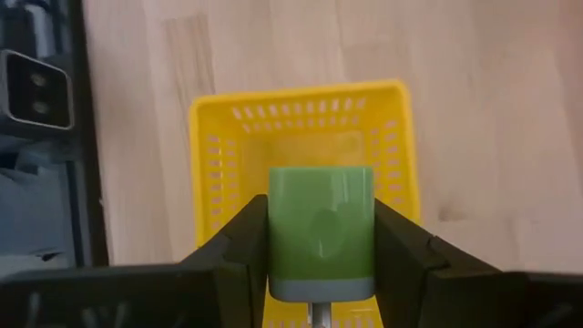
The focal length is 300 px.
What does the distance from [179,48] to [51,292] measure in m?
0.211

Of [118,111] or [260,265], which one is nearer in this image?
[260,265]

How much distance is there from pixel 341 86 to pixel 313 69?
0.213ft

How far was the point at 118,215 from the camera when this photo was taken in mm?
212

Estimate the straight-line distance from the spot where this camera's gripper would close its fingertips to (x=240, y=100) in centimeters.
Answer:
7.6

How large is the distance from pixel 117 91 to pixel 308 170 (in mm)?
198

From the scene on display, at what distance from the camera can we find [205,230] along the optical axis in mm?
153

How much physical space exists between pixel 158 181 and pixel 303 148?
0.345 feet

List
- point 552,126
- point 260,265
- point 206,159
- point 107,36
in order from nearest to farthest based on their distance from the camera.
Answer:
point 260,265 → point 206,159 → point 552,126 → point 107,36

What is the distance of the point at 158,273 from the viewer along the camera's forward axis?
3.5 centimetres

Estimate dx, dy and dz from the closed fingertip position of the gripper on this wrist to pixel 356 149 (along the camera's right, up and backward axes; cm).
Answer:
(3.4, 2.8, -9.1)

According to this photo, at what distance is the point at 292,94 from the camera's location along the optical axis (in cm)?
15.0

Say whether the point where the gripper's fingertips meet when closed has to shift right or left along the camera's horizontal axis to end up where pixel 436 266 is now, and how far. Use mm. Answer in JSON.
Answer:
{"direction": "right", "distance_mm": 20}

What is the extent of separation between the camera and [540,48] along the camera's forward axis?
0.645 ft

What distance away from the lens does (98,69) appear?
0.219 metres

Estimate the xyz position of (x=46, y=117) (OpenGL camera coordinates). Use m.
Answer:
(-0.155, 0.029, -0.186)

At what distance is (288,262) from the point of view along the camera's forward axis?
3.07 inches

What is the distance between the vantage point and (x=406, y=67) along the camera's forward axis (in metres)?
0.202

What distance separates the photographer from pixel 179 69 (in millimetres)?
214

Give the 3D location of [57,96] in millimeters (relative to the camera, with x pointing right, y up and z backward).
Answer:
(-155, 45, -196)

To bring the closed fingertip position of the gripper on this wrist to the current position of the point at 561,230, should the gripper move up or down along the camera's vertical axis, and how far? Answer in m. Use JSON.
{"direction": "down", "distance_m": 0.025}

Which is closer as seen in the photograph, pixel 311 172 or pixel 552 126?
pixel 311 172

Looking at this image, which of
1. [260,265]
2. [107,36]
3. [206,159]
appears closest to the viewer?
[260,265]

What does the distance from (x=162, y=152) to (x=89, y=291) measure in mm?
190

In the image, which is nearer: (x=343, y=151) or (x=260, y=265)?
(x=260, y=265)

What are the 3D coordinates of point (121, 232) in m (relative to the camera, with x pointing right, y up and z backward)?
(-0.121, -0.049, -0.211)

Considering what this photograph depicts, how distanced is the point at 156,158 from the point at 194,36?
0.301ft
